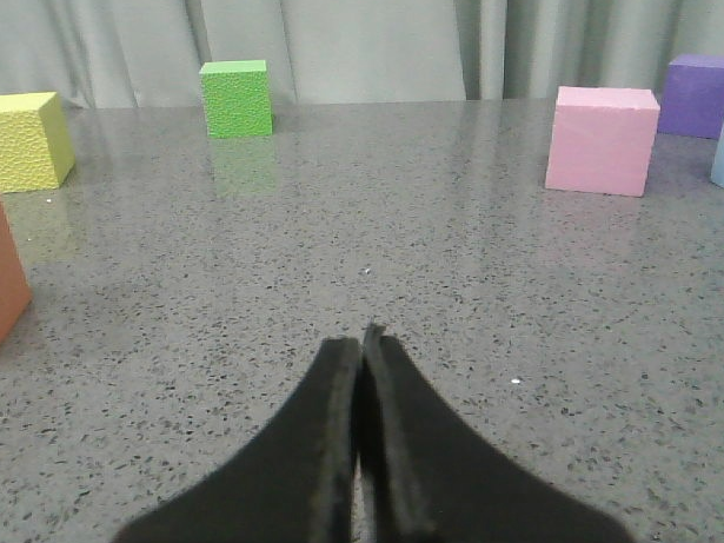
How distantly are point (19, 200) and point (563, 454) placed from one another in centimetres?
39.6

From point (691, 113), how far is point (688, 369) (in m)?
0.356

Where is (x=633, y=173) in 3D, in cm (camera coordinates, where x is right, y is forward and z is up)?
(18.0, 38.4, 6.5)

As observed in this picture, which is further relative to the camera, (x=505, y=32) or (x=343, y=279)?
(x=505, y=32)

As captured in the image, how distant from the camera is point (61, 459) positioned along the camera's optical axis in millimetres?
202

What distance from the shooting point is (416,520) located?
0.062 m

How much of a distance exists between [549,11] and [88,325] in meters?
0.581

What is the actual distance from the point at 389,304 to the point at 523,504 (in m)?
0.219

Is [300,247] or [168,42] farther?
[168,42]

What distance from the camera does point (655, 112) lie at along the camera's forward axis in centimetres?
36.2

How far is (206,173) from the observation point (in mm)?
458

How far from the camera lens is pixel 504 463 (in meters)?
0.072

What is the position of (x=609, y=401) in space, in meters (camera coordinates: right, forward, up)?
(0.092, 0.220, -0.048)

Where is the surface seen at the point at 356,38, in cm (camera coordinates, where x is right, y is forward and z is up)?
(-0.7, 63.6, 26.1)

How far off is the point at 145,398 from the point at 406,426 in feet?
0.572

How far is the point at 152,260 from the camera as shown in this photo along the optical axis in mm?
329

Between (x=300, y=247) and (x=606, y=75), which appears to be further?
(x=606, y=75)

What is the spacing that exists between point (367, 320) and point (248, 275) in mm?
78

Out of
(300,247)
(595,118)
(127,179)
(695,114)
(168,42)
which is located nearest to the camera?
(300,247)

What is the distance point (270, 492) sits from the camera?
65 mm

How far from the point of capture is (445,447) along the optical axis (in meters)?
0.076

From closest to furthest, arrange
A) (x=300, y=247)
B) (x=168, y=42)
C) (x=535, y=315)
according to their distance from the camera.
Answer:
(x=535, y=315)
(x=300, y=247)
(x=168, y=42)

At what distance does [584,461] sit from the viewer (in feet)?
0.643
